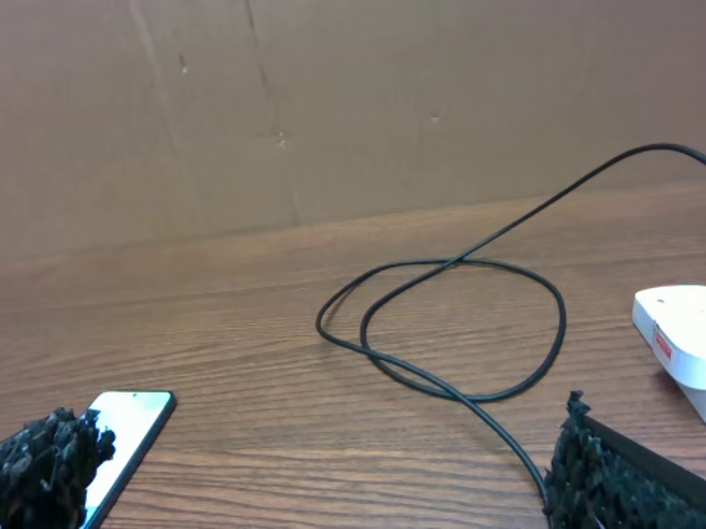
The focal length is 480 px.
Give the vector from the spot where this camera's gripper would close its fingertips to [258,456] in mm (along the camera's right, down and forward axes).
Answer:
(-59, 96, 227)

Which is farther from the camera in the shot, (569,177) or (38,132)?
(38,132)

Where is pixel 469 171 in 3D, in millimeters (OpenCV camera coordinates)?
(145, -116, 600)

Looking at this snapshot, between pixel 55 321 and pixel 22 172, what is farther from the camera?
pixel 22 172

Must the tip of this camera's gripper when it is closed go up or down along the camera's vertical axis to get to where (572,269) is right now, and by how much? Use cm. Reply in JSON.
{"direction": "up", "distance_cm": 3.0}

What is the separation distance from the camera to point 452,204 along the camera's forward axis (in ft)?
2.047

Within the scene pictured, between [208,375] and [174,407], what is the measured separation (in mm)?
40

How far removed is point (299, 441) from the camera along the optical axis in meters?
0.326

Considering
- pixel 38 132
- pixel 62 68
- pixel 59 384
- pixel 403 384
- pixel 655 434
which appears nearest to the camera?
pixel 655 434

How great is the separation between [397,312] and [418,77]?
0.944 ft

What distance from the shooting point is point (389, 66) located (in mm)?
553

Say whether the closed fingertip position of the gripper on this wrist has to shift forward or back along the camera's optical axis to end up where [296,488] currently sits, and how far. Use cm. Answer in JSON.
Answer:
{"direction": "forward", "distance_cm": 20.0}

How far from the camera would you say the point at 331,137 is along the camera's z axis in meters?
0.598

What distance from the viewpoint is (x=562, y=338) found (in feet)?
1.219

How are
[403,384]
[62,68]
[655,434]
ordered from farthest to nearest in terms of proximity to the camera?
[62,68]
[403,384]
[655,434]

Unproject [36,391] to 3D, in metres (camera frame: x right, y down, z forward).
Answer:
(-0.292, 0.118, 0.423)

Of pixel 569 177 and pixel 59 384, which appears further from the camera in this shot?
pixel 569 177

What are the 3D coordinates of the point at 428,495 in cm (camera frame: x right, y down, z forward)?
(4.3, 13.4, 27.7)

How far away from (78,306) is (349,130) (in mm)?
394

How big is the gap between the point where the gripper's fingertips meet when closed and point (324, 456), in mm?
237

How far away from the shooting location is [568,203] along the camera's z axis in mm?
570

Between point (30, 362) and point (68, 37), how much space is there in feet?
1.307

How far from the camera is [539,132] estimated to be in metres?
0.571

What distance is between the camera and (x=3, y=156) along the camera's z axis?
0.657 m

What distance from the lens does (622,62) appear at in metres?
0.527

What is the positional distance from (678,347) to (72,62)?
69.4 centimetres

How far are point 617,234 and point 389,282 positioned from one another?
235 mm
